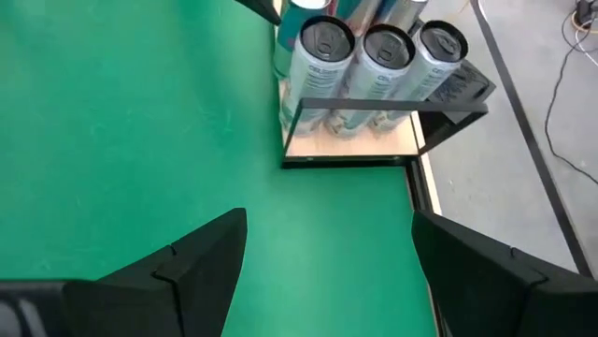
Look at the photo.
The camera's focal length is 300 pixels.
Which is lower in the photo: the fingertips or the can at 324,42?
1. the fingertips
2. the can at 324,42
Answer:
1
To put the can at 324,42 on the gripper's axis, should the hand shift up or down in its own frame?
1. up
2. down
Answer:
1
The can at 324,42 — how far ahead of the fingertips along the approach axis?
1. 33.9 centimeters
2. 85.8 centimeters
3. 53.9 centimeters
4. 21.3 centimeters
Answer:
4
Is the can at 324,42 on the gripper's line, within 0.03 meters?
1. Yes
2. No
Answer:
2
